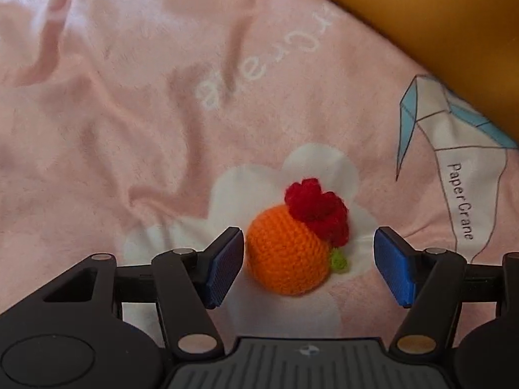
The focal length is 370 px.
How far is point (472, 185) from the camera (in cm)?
19.8
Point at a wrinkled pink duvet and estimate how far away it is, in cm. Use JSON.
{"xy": [122, 82], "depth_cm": 20.0}
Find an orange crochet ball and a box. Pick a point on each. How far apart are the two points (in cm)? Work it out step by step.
Orange crochet ball: pixel (285, 255), depth ≈ 15.7 cm
Box: pixel (513, 48), depth ≈ 15.5 cm
Offset in the image plane ≈ 14.2 cm
Depth offset = 15.7 − 15.5 = 0.2 cm
Total distance = √(offset in the image plane² + depth offset²) = √(14.2² + 0.2²) = 14.2 cm
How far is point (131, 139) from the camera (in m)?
0.192
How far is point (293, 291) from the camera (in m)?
0.164
